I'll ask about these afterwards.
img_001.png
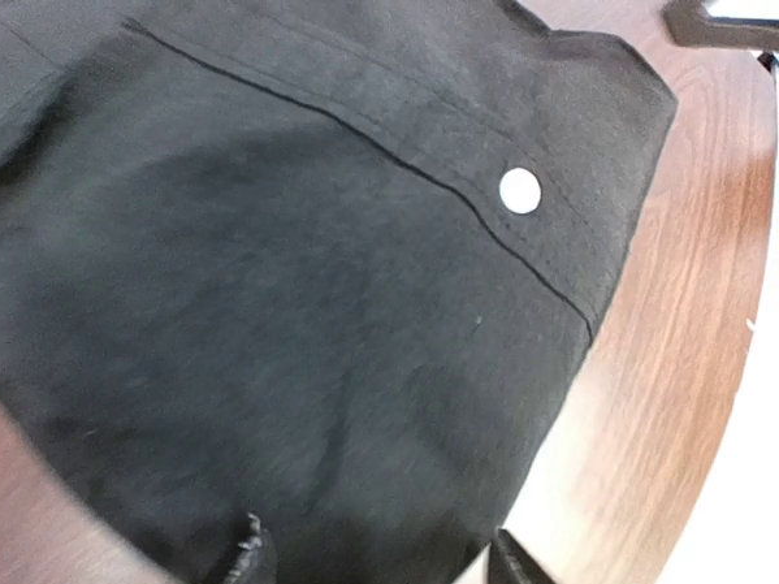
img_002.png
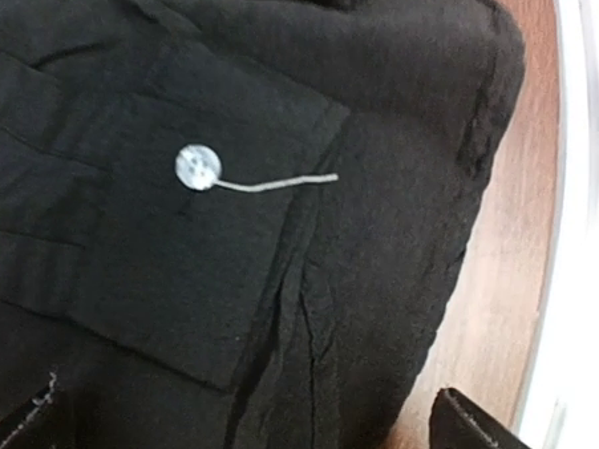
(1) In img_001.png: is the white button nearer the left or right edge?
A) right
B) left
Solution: A) right
